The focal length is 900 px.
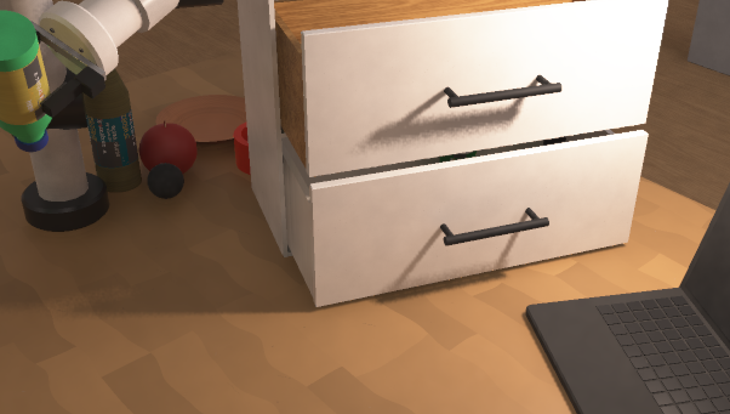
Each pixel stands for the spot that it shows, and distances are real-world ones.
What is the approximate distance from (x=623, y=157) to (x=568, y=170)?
0.078 meters

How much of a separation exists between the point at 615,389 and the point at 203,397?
43.0 centimetres

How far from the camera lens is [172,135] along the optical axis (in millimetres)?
1290

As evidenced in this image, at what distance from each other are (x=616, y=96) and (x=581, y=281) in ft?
0.762

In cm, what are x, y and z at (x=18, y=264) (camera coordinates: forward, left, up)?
(114.3, 43.1, -7.1)

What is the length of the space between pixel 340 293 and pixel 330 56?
0.291 metres

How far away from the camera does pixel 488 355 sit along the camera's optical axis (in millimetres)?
992

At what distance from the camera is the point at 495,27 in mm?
953

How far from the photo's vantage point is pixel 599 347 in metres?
0.983

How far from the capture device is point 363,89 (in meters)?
0.940

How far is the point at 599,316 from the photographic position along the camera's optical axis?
1.031 m

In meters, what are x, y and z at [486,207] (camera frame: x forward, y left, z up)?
(1.062, -0.145, 0.000)

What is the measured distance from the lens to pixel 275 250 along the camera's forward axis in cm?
116.8

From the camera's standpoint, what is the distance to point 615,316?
1029mm

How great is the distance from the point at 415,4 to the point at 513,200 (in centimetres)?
27.4

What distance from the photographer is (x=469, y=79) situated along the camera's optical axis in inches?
38.43

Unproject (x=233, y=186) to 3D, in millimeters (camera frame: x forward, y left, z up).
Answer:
(1308, 189, 30)
